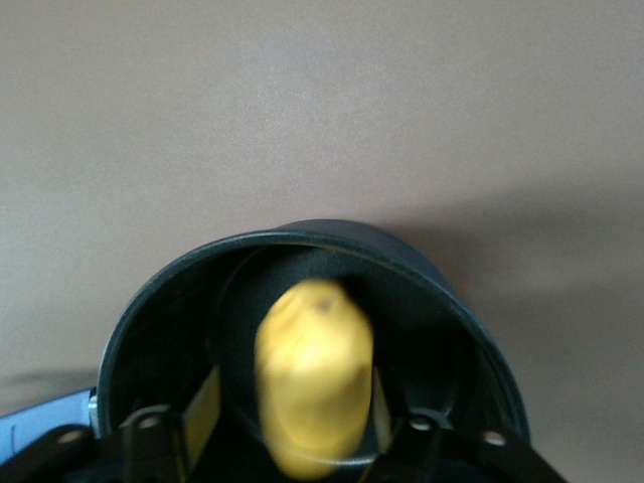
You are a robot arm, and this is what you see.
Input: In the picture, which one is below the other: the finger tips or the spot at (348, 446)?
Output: the spot at (348, 446)
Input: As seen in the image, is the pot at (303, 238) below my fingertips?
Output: no
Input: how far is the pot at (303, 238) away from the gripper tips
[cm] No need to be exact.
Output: 7 centimetres
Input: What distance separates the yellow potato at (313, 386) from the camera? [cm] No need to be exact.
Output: 16 centimetres
